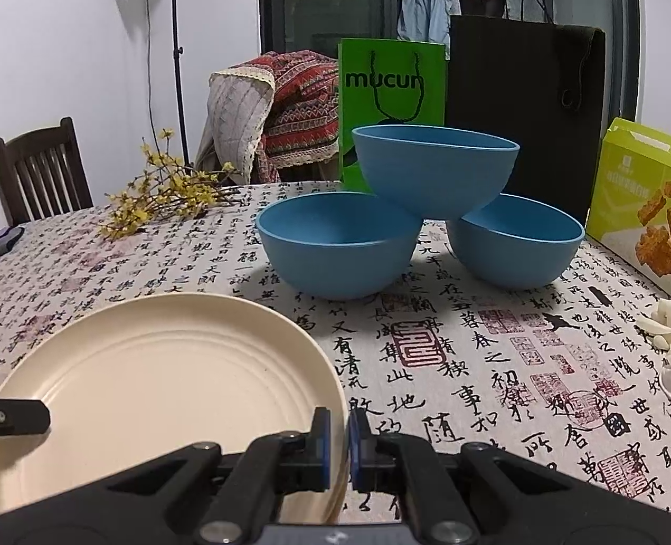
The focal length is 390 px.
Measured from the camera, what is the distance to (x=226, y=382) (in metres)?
0.185

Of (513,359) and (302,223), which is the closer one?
(513,359)

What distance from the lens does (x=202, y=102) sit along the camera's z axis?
171.2cm

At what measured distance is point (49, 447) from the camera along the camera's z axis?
0.463 feet

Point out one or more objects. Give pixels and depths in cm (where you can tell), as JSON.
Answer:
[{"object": "bowls", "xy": [337, 244]}, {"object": "green snack box", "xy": [654, 197], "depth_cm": 38.3}]

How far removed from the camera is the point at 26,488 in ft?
0.385

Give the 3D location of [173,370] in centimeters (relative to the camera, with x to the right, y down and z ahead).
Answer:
(-8.6, 5.0, 19.1)

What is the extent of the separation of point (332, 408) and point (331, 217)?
28.9 cm

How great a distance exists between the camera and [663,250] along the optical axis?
0.375m

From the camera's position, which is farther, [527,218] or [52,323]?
[527,218]

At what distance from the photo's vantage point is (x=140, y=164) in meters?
1.748

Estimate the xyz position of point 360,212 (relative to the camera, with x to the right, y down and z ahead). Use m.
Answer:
(0.027, -0.064, 0.415)

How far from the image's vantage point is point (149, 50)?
4.953 ft

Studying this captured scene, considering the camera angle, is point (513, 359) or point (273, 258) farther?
point (273, 258)

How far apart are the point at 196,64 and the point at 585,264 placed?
1828 millimetres

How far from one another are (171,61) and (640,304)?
1.941 meters

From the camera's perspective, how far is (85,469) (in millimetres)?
139

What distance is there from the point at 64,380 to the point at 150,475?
154mm
